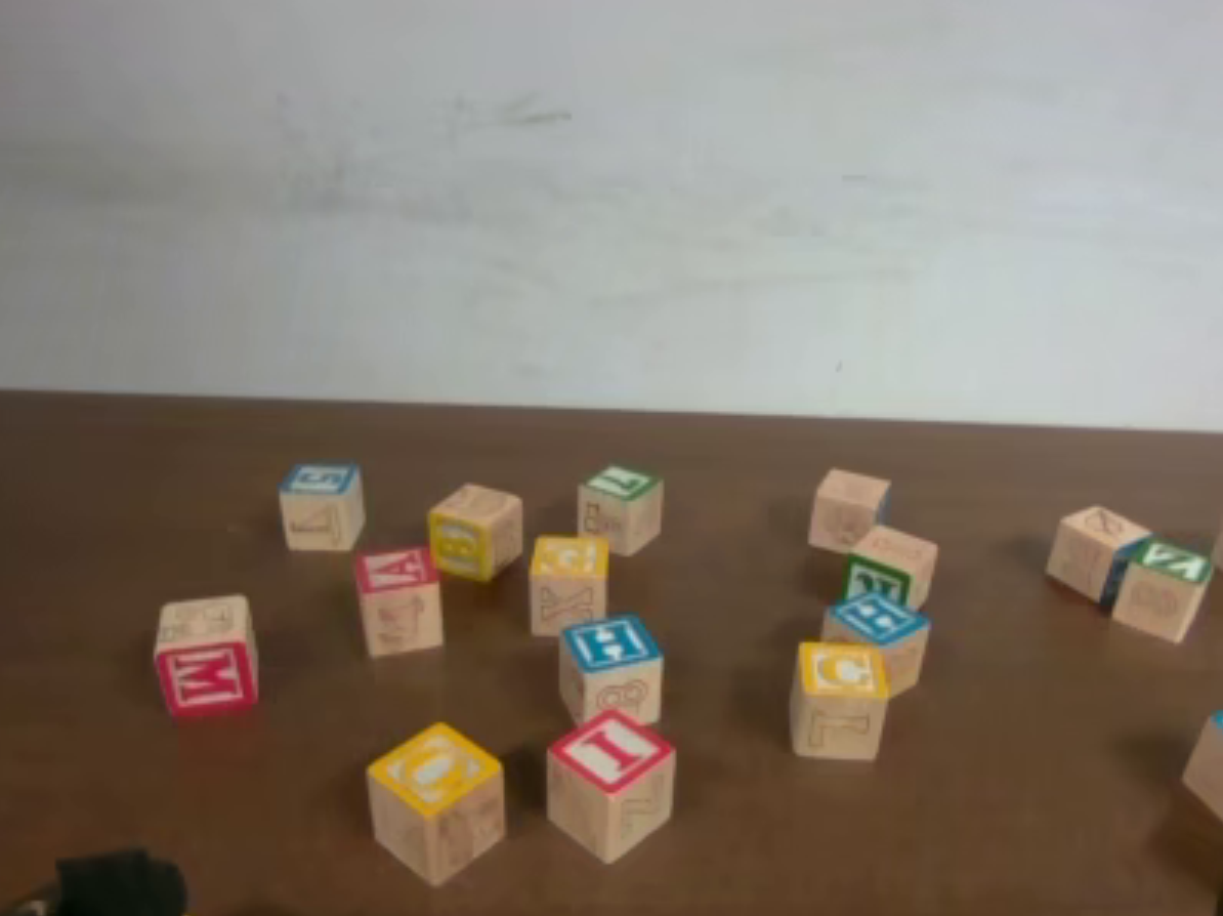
| estimated depth of the wooden cube seen at x=434, y=779 | 12 inches |
